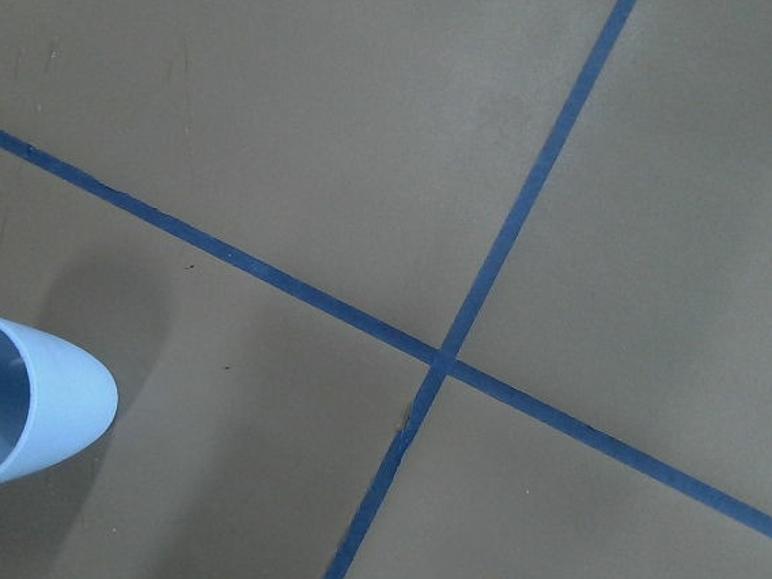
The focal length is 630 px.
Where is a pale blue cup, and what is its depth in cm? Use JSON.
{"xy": [16, 400], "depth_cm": 36.2}
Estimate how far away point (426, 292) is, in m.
0.361
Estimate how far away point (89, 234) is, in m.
0.381
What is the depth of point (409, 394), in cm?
35.4
